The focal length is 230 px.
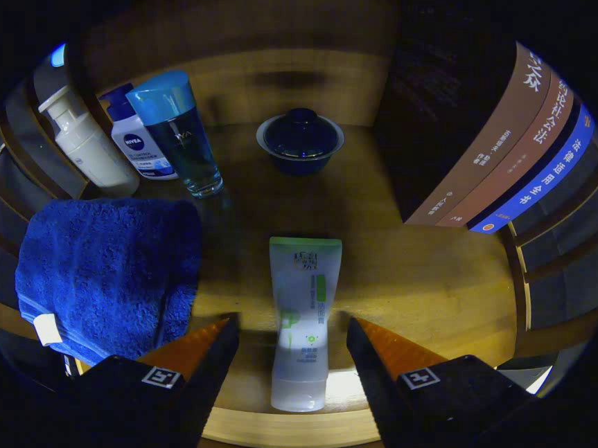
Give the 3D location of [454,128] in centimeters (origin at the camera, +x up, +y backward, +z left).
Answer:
(6.7, -10.1, -9.3)

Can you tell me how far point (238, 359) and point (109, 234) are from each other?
0.141 meters

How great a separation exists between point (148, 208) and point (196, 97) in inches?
7.27

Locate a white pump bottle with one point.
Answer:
(86, 147)

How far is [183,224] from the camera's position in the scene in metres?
0.160

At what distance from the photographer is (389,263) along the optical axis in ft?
0.579

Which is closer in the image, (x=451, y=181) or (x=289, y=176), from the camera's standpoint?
(x=451, y=181)

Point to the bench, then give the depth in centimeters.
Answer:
(423,275), 17.0 centimeters

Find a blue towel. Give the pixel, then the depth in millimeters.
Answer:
[107, 272], 106 millimeters

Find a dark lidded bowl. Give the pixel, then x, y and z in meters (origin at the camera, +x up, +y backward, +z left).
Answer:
(300, 142), at (0.076, -0.173, -0.001)

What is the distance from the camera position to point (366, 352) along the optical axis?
0.339 feet

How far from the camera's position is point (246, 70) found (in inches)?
7.38

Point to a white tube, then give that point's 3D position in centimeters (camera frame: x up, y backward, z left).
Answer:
(303,324), at (-8.0, -14.4, -0.3)

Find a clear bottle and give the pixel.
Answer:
(179, 137)

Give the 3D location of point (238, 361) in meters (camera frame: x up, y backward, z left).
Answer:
(-0.117, -0.136, 0.045)

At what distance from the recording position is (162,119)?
0.114 metres

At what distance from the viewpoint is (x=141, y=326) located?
0.099 metres

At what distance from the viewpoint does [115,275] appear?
106mm

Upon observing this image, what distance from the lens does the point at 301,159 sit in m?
0.176

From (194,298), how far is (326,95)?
0.273m

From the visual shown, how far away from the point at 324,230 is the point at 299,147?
81mm

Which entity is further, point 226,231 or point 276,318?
point 226,231

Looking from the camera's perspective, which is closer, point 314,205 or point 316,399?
point 316,399
